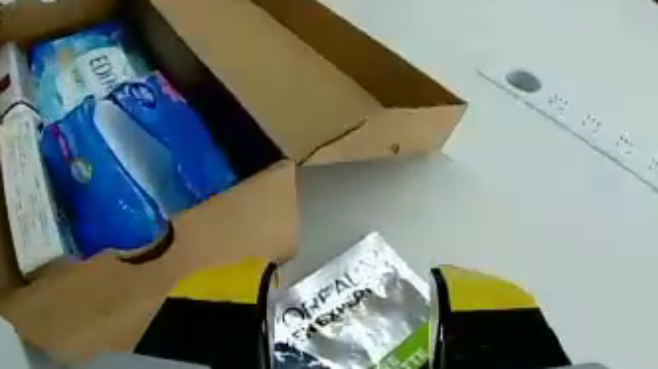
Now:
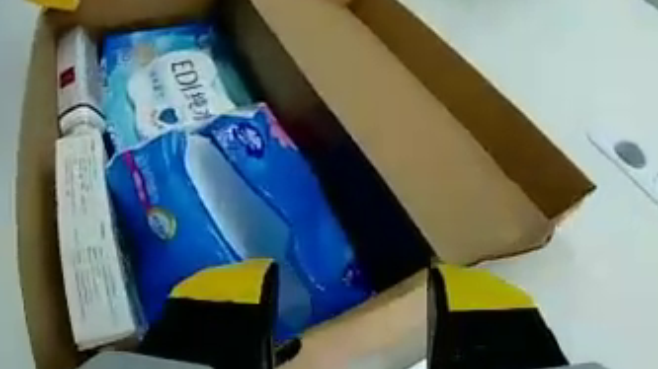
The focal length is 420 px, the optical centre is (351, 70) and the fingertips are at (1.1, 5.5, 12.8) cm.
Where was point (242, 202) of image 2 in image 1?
[139, 142]
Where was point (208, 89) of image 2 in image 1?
[120, 75]
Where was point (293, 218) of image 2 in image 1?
[179, 148]
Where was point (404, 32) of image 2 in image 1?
[289, 5]
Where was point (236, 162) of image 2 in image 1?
[134, 114]
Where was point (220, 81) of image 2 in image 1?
[130, 68]
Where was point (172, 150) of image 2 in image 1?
[85, 114]
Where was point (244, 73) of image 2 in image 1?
[150, 60]
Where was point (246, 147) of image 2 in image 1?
[140, 100]
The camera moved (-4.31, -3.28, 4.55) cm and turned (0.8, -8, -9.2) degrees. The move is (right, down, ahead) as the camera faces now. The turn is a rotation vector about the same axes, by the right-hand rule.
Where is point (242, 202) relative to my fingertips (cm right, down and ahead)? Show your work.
Match in image 1: (139, 142)
Lens distortion: noticeable, but triangulation still works here
Without the rotation = (139, 142) rotated by (-0.8, 8, 9.2) degrees = (199, 115)
Shift in y = 115 - 202 = -87 px
Pixels from centre = 115 - 70 = 45 px
Depth = (focal length × move down - pixels from centre × move ahead) / shift = (420 × (-3.28) - 45 × 4.55) / (-87) = (-1377.6 - 204.75) / (-87) = -1582.35 / (-87) = 18.2 cm
Right of the camera ≈ -5.1 cm
Down from the camera ≈ 6.1 cm
From the fingertips = (right, down, depth) - fingertips = (-5.1, 6.1, 18.2) - (1.1, 5.5, 12.8) = (-6.2, 0.6, 5.4) cm
Between the fingers? no
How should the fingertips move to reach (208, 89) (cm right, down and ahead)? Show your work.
Match in image 1: (120, 75)
Lens distortion: too large to triangulate
Depth by eye ≈ 29.4 cm
Right of the camera ≈ -10.5 cm
Down from the camera ≈ 1.4 cm
From the fingertips = (right, down, depth) - fingertips = (-10.5, 1.4, 29.4) - (1.1, 5.5, 12.8) = (-11.6, -4.1, 16.6) cm
Between the fingers? no
